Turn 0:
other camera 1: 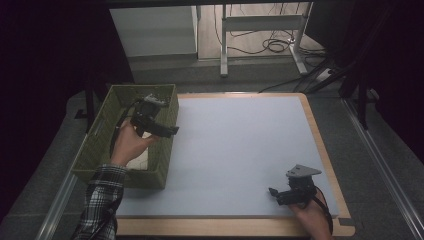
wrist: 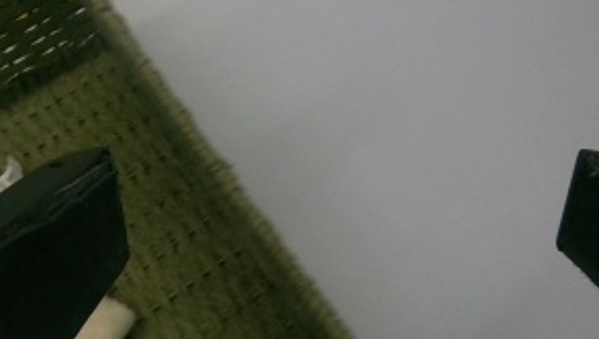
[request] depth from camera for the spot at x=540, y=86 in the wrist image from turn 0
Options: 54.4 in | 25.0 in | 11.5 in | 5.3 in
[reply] 11.5 in
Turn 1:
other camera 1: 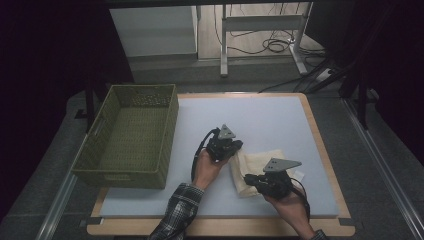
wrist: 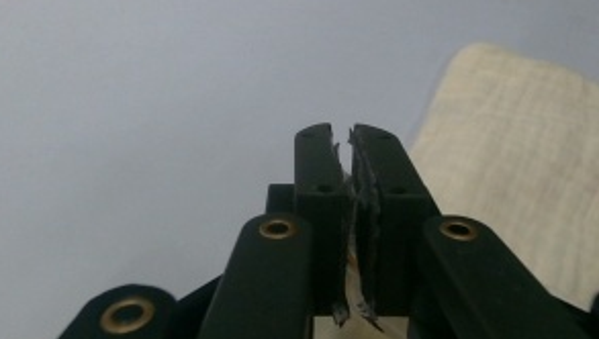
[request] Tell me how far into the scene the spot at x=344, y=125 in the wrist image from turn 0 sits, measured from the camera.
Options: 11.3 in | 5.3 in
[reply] 11.3 in
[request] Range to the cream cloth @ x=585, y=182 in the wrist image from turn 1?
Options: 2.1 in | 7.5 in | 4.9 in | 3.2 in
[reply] 7.5 in
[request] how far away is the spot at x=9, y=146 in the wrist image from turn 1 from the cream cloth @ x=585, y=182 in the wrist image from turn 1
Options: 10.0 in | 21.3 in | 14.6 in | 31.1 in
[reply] 10.0 in
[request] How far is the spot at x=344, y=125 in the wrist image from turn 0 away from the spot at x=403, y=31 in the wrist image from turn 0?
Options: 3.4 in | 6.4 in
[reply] 3.4 in
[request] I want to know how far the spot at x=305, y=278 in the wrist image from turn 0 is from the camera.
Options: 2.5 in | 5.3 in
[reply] 5.3 in
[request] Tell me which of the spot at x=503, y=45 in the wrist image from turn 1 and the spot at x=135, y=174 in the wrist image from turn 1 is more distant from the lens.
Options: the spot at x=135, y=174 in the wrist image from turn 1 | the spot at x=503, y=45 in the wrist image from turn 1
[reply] the spot at x=503, y=45 in the wrist image from turn 1
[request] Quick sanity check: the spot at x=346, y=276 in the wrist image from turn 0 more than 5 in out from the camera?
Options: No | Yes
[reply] Yes
